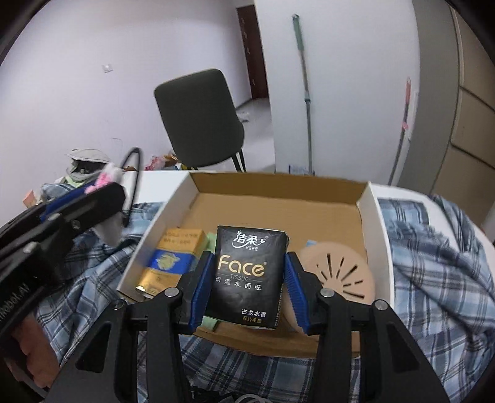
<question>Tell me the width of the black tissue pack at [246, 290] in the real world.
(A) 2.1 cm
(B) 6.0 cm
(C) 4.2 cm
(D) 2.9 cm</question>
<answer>C</answer>
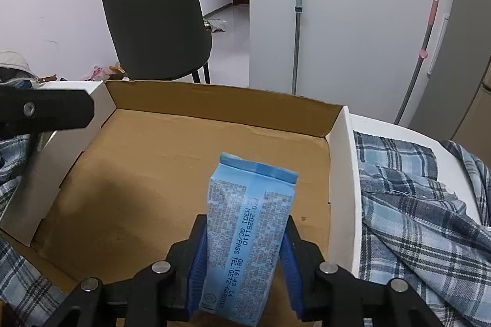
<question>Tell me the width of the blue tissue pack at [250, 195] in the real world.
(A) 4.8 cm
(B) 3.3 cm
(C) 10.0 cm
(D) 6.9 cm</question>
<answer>B</answer>
